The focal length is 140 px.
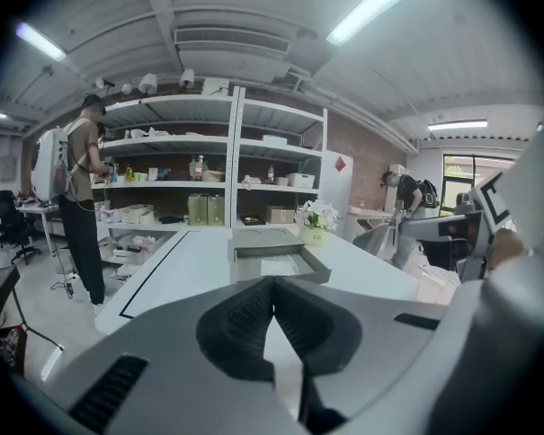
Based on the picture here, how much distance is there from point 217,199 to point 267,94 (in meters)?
1.81

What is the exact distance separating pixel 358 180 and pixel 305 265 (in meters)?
2.86

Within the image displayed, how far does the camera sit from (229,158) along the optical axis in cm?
113.5

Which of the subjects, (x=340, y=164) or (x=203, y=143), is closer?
(x=203, y=143)

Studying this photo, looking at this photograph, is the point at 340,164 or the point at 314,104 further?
the point at 314,104

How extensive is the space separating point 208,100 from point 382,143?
378.5cm

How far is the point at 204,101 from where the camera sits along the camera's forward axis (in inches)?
38.18

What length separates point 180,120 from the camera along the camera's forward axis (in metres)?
1.32

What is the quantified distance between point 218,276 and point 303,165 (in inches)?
74.04

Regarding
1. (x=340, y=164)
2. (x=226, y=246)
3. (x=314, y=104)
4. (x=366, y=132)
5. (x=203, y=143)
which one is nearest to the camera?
(x=226, y=246)

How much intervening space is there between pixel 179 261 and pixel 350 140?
3104 millimetres

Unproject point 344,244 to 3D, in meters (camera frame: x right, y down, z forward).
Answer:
(0.342, 0.131, 0.593)

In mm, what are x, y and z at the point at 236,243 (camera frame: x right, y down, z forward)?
(-112, 83, 426)

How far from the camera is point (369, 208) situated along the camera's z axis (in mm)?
2803

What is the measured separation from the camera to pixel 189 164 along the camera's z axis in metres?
1.54

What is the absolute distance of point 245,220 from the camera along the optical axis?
1458mm

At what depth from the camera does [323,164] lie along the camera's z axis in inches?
55.84

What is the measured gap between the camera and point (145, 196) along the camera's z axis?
145.8 centimetres

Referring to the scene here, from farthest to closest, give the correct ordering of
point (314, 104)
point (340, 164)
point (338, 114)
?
point (338, 114) > point (314, 104) > point (340, 164)

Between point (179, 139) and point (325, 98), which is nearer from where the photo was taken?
point (179, 139)

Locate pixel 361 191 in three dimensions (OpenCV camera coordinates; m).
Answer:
(1.945, -0.542, 2.612)

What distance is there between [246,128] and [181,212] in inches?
58.27

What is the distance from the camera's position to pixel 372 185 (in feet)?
8.83
